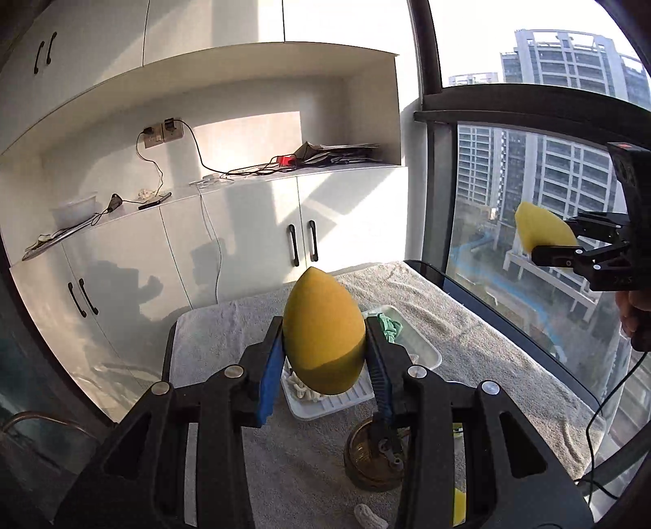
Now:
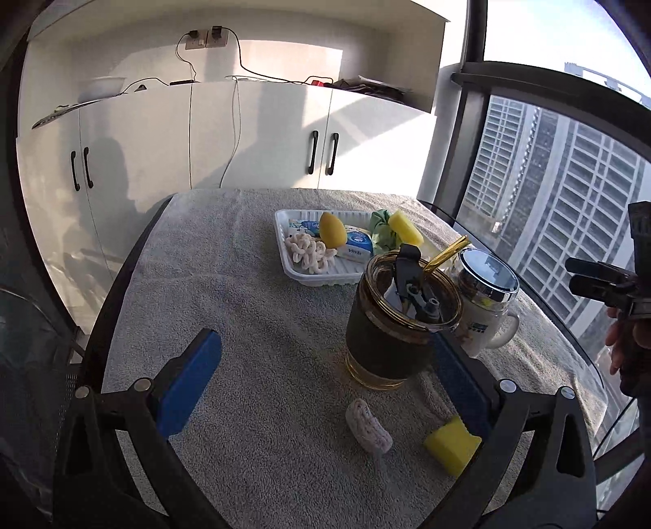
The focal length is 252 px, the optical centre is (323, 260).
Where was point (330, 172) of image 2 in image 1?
[315, 258]
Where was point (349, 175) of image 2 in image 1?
[334, 255]
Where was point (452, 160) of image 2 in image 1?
[432, 207]
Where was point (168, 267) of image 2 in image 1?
hidden
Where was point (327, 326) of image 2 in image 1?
[334, 448]
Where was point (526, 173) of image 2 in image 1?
[508, 198]
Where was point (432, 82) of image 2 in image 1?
[396, 129]
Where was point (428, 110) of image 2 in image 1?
[398, 162]
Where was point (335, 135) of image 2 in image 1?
[311, 223]
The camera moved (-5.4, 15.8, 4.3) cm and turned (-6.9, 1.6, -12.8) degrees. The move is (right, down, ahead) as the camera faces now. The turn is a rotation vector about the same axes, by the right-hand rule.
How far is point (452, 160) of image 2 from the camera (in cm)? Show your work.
Match in image 1: (432, 207)
Lens distortion: too large to triangulate
Depth by eye ≈ 74.0 cm
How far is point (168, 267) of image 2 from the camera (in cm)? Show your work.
Match in image 1: hidden, so can't triangulate
Depth by eye ≈ 31.1 cm
